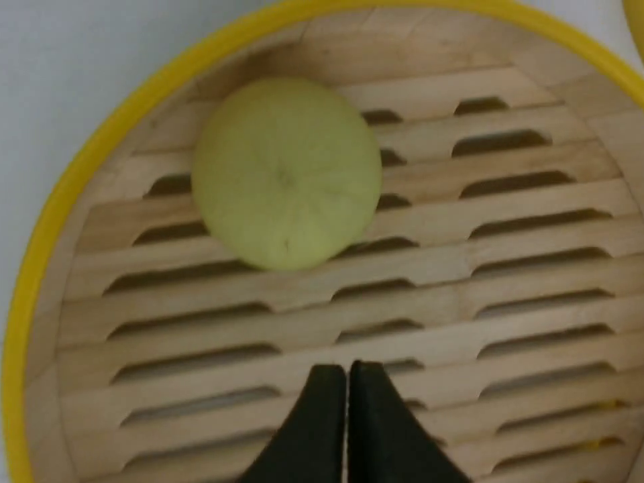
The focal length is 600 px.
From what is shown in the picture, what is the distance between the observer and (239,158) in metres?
0.171

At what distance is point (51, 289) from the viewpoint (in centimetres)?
17.3

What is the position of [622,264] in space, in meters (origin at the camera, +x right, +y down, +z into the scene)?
(0.107, 0.008, 0.216)

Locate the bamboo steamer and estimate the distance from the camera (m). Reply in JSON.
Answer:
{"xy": [18, 322], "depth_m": 0.158}

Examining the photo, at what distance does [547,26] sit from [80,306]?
16.7 cm

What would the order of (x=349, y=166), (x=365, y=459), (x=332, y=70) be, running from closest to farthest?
(x=365, y=459)
(x=349, y=166)
(x=332, y=70)

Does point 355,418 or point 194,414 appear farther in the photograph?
point 194,414

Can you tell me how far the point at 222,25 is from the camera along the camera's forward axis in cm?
21.9

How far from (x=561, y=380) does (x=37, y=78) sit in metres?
0.213

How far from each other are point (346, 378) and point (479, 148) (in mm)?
130

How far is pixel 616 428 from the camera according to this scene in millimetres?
219

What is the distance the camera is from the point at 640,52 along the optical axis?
0.792ft

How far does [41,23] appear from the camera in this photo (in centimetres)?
21.2

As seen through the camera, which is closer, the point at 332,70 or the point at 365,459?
the point at 365,459

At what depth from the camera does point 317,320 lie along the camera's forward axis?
20.2cm

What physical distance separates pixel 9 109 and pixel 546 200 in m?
0.189

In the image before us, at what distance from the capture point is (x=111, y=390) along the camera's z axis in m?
0.190

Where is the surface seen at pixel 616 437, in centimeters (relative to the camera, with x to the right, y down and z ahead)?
(10.7, 7.1, 21.9)
